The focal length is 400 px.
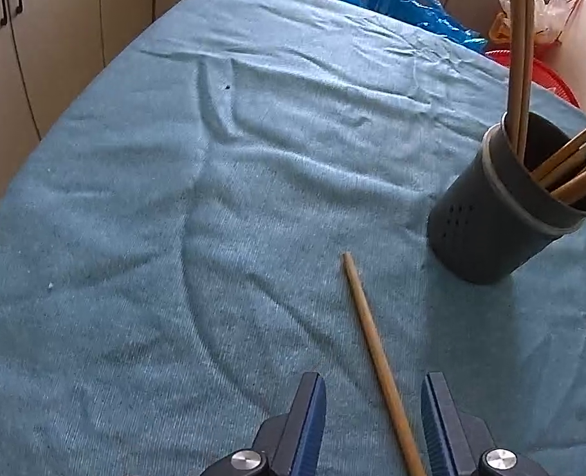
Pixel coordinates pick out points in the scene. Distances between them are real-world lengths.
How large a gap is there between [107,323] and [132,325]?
0.016 metres

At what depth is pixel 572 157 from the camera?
0.669 ft

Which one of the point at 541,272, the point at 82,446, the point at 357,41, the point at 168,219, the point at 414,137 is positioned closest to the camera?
the point at 82,446

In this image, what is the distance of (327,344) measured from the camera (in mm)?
214

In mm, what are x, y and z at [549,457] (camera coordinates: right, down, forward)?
(163, 143, 188)

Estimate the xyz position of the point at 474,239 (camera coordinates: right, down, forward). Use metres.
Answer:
(0.112, -0.001, 0.228)

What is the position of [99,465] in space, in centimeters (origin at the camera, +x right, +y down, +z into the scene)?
(-10.3, 10.6, 15.6)

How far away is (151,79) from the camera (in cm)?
31.2

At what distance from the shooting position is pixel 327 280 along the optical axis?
9.32 inches

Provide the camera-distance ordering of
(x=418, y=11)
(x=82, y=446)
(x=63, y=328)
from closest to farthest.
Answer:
(x=82, y=446), (x=63, y=328), (x=418, y=11)

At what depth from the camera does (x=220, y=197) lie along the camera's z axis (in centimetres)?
25.6

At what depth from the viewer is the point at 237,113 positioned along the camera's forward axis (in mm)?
303

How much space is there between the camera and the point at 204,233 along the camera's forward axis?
239 millimetres

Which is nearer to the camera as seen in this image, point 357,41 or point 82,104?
point 82,104

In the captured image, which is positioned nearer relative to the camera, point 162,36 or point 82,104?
point 82,104

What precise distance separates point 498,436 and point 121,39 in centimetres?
160.7

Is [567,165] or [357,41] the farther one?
[357,41]

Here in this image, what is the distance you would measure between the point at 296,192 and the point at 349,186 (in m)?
0.040

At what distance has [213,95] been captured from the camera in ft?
1.021

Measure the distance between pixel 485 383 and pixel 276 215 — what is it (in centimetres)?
17.2

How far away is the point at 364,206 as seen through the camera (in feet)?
0.895

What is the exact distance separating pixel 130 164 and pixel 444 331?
23.9cm

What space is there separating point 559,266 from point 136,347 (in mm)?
325
